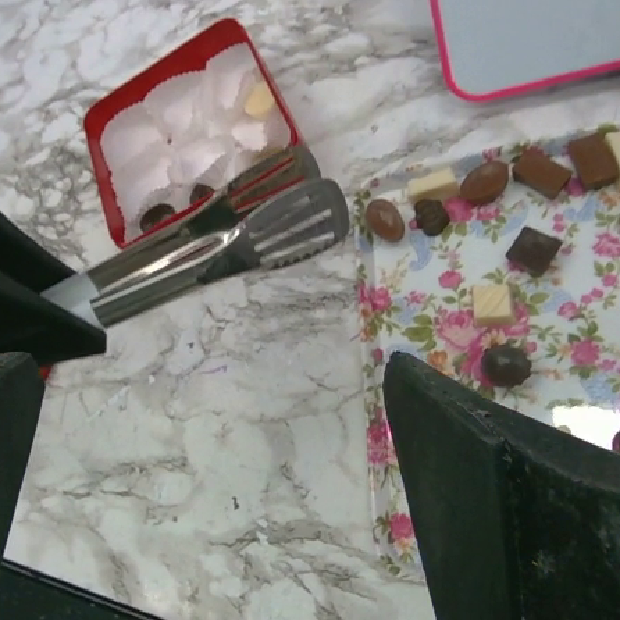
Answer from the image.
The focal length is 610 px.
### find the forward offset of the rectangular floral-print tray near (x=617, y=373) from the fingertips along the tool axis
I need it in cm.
11.7

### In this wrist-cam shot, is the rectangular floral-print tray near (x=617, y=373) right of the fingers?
Yes.

